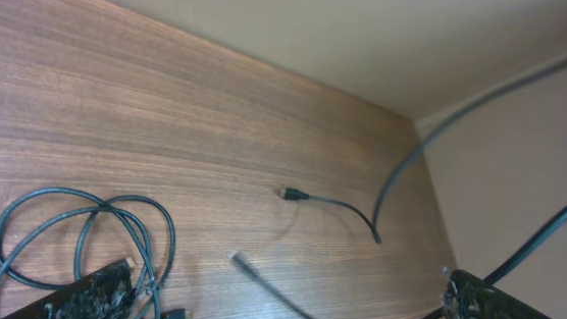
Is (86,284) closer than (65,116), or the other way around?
(86,284)

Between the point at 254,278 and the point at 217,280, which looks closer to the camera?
the point at 217,280

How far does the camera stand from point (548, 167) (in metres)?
0.721

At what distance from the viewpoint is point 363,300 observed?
0.584 metres

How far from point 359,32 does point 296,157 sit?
0.261 m

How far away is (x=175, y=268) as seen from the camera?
0.404m

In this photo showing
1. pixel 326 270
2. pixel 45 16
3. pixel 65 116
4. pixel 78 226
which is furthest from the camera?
pixel 326 270

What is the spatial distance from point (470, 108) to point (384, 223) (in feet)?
1.391

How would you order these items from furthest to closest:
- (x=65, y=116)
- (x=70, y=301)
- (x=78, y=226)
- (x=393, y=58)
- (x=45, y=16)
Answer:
(x=393, y=58)
(x=45, y=16)
(x=65, y=116)
(x=78, y=226)
(x=70, y=301)

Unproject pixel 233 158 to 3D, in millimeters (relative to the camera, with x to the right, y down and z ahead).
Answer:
(-78, -1, 519)

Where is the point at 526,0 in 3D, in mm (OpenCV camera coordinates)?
(441, -288, 585)

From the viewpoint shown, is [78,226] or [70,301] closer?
[70,301]

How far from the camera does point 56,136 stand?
0.376 metres

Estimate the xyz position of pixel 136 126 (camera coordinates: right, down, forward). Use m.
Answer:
(-0.193, -0.043, 0.439)

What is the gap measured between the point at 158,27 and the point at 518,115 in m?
0.814

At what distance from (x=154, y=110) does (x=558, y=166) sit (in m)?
0.829

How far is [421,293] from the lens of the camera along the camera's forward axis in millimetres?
702

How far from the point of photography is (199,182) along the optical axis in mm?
466

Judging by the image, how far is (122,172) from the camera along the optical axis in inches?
16.00

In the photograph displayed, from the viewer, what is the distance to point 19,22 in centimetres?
39.6

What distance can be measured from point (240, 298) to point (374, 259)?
31.5 centimetres

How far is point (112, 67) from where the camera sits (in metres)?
0.448

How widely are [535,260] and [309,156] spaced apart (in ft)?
1.882
